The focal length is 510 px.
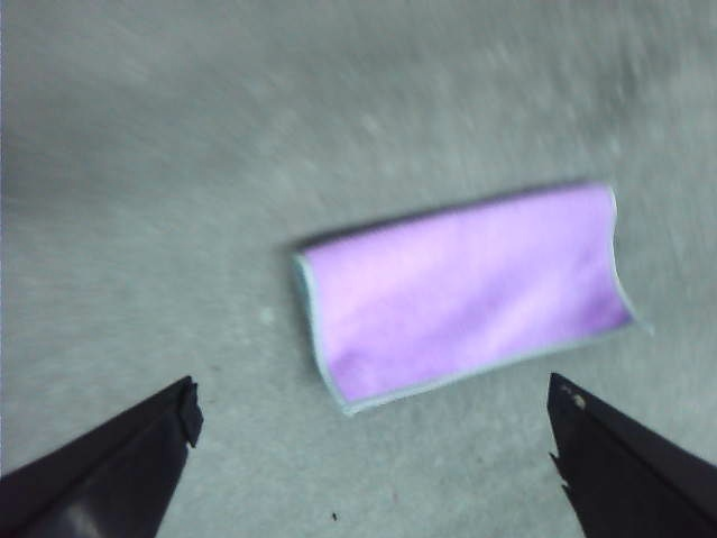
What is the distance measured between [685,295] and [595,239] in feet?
0.402

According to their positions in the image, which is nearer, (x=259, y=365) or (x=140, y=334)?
(x=140, y=334)

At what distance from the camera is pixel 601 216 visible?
15.50 inches

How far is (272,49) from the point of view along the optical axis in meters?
0.328

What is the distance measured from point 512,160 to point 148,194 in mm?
258

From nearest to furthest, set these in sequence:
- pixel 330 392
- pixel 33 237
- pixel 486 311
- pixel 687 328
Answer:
pixel 33 237
pixel 330 392
pixel 486 311
pixel 687 328

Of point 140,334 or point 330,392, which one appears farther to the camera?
point 330,392

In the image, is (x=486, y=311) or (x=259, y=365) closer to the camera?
(x=259, y=365)

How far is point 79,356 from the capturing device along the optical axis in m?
0.292

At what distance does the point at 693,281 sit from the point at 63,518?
508 millimetres

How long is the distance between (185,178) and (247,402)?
0.143 meters

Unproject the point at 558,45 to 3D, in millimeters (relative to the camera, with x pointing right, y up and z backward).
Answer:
(158, 177, -402)

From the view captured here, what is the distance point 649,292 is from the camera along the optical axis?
0.432m

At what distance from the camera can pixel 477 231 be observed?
355 millimetres

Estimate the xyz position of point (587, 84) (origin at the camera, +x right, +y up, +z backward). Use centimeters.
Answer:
(18.6, 15.0, -41.1)

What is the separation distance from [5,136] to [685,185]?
0.509 meters

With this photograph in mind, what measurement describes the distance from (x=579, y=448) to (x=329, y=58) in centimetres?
30.2

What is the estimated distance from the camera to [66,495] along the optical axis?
77mm

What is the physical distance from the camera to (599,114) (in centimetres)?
41.6

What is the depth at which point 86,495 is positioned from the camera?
82mm

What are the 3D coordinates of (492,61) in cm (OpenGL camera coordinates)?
(10.0, 15.6, -38.2)

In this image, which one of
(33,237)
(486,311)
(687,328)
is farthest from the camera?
(687,328)

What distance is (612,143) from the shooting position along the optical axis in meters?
0.420
